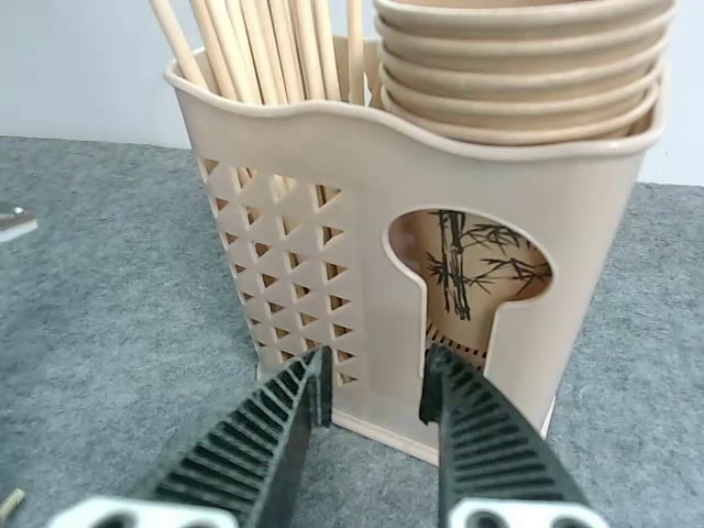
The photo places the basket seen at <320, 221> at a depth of 16 cm.
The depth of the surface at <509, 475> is 9 cm.
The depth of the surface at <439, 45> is 11 cm.
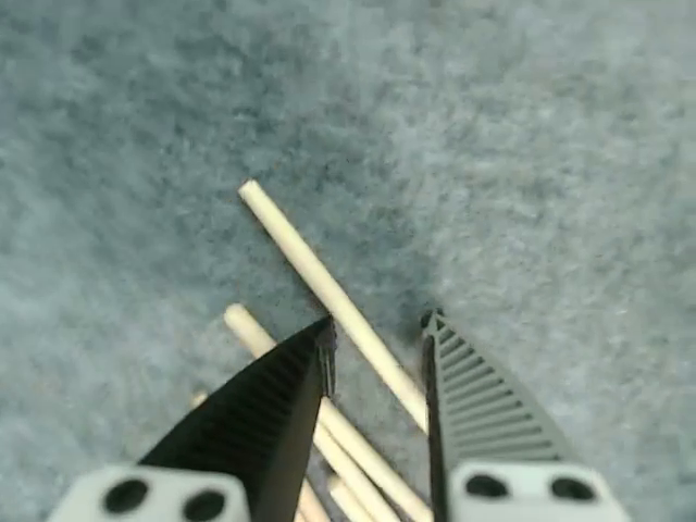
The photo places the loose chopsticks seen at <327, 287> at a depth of 12 cm.
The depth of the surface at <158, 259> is 11 cm.
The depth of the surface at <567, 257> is 11 cm.
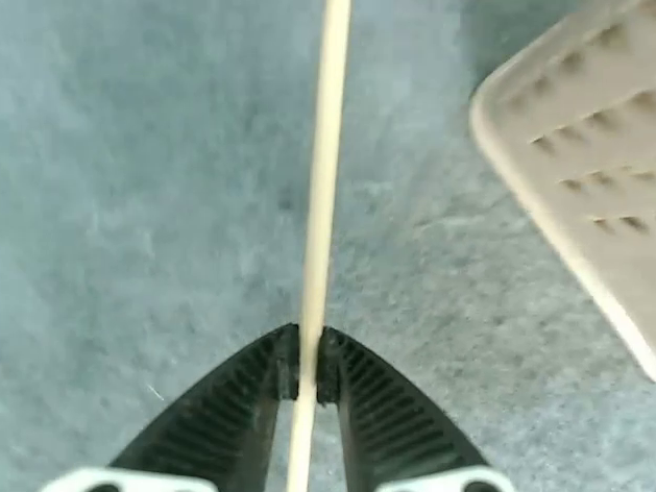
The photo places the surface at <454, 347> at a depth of 18 cm.
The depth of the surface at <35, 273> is 18 cm.
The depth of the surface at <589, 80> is 11 cm.
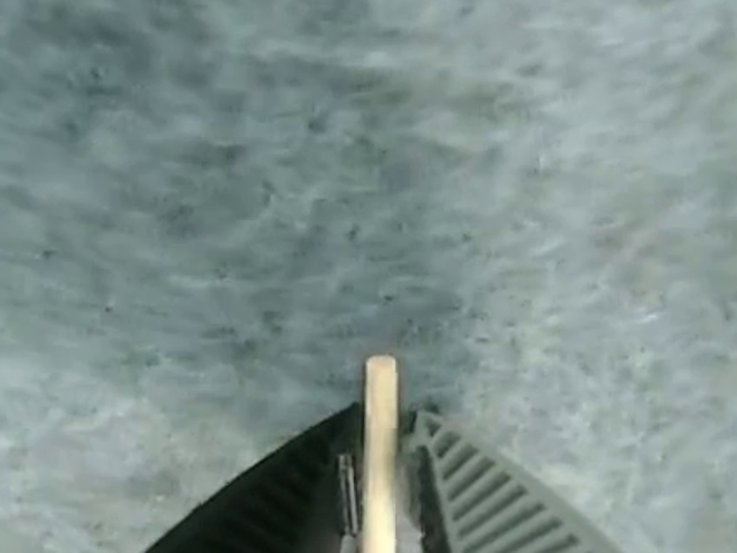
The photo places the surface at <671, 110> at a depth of 10 cm.
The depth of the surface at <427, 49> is 9 cm.
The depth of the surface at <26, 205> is 10 cm.
